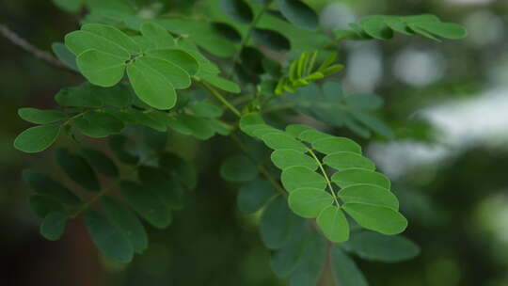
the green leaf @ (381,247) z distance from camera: 34.4 centimeters
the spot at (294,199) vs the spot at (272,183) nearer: the spot at (294,199)
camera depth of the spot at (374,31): 30.9 centimeters
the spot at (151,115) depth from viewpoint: 29.7 centimeters
